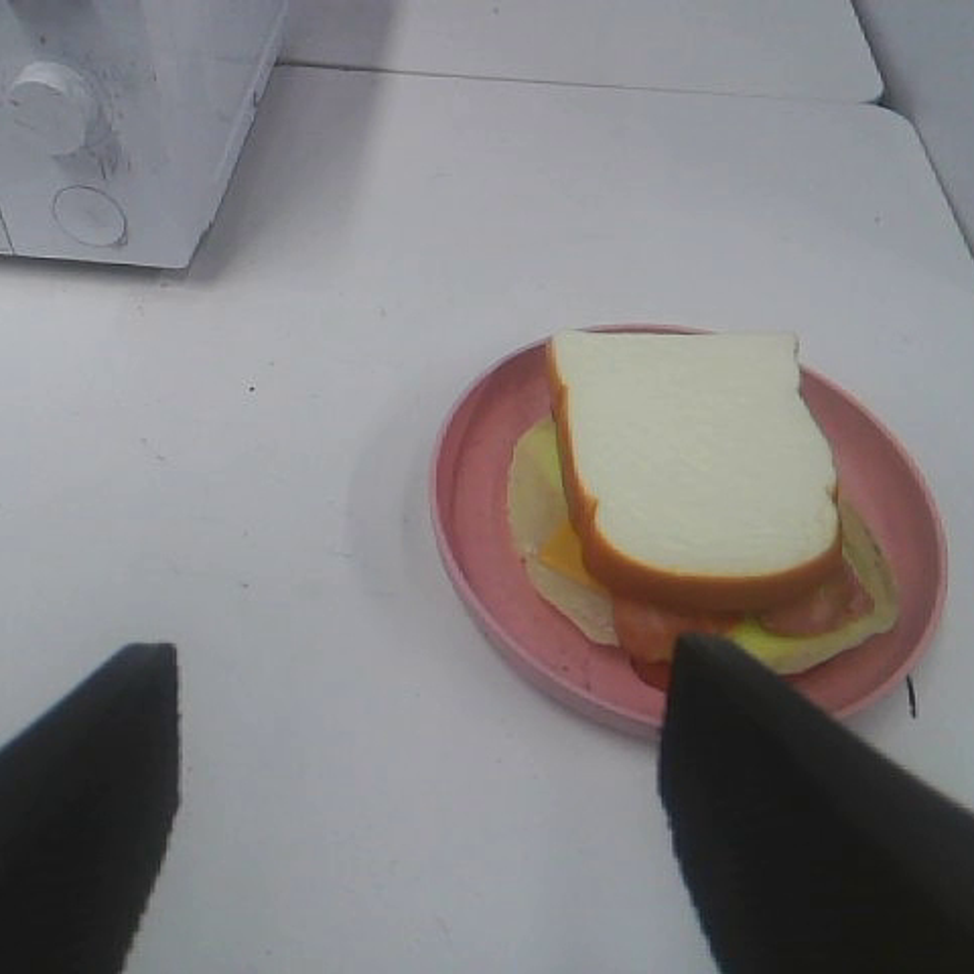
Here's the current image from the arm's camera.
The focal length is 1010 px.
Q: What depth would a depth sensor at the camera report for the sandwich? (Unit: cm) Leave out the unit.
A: 38.6
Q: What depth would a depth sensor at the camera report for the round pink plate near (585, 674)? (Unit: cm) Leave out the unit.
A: 39.1
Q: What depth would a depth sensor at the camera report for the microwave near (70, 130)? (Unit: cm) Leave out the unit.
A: 44.7
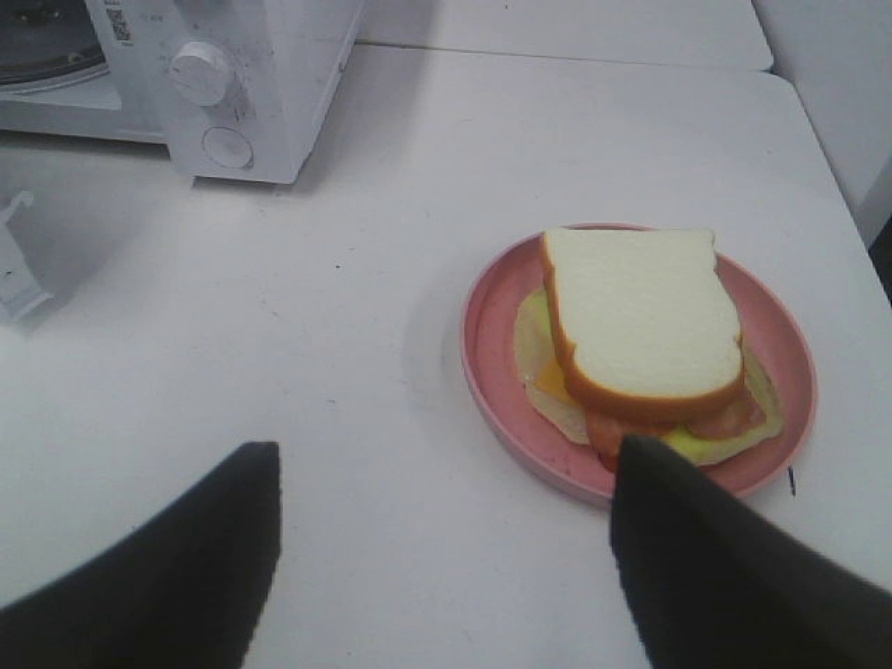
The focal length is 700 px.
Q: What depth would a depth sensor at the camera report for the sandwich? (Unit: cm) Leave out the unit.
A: 38.7
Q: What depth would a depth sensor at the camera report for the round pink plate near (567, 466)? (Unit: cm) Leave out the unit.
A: 38.9
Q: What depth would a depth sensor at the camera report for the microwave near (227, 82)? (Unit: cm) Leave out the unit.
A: 44.9
